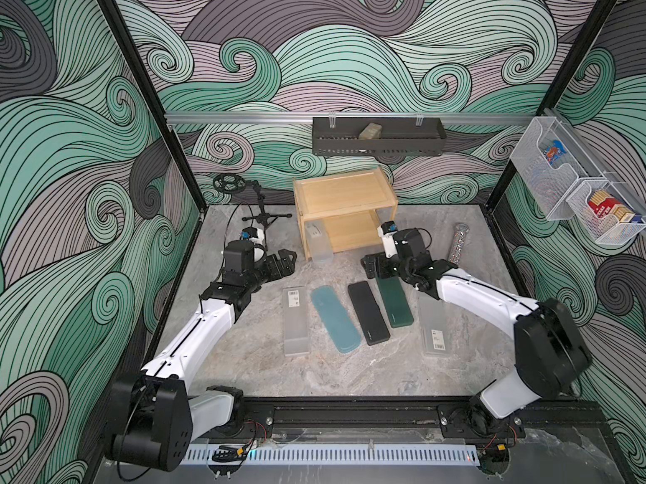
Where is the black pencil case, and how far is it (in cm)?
(375, 329), 88.2 cm
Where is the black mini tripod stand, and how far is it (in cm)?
(227, 183), 95.7 cm
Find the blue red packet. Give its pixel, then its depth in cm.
(553, 152), 85.1 cm
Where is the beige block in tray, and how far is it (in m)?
(372, 131), 0.928 m
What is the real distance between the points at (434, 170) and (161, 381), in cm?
105.7
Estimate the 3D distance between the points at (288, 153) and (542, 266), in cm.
93.6
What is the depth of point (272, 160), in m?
1.13
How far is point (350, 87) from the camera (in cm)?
91.8
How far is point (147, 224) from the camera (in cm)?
92.0
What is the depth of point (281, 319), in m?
0.93
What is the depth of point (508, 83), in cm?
90.3
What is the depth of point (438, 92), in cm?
93.0
